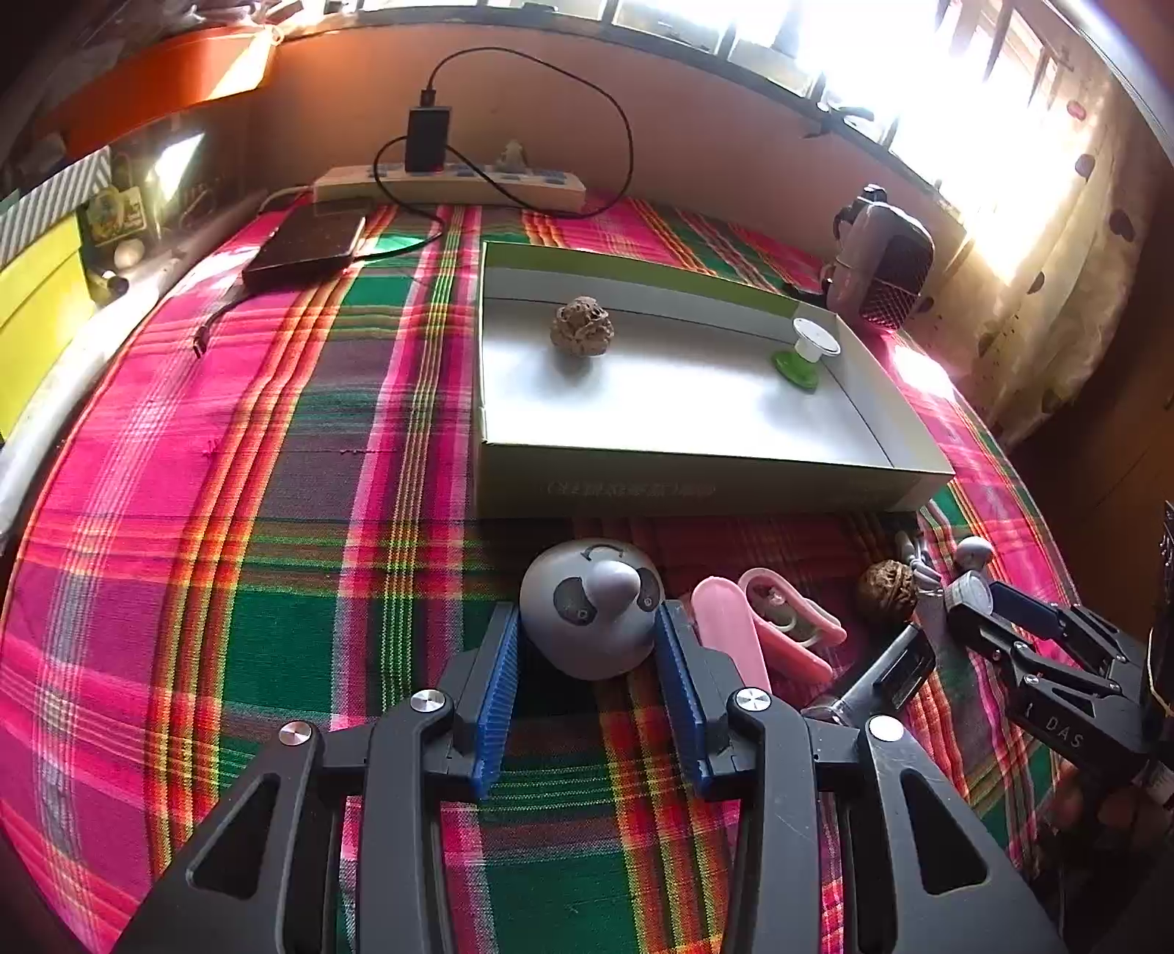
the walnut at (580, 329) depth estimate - 19.1 cm.
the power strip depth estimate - 31.9 cm.
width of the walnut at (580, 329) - 2.8 cm.
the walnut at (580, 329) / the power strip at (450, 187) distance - 26.7 cm.
